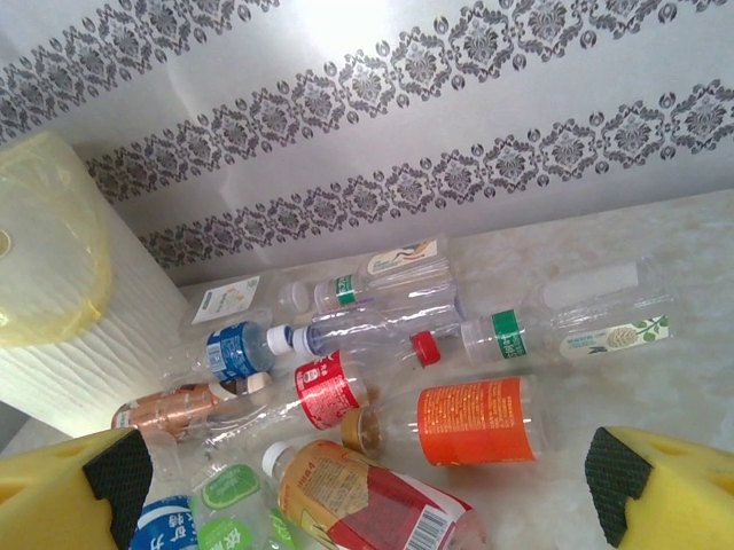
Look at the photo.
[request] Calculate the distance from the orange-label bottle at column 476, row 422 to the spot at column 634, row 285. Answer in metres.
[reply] 0.185 m
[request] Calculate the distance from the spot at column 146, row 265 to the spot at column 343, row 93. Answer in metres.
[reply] 0.326 m
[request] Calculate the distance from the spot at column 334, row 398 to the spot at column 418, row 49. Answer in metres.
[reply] 0.337 m
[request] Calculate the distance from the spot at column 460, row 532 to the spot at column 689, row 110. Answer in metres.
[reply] 0.423 m
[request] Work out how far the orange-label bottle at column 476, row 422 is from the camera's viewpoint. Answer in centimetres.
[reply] 30.6 cm
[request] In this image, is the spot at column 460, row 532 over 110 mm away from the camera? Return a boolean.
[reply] True
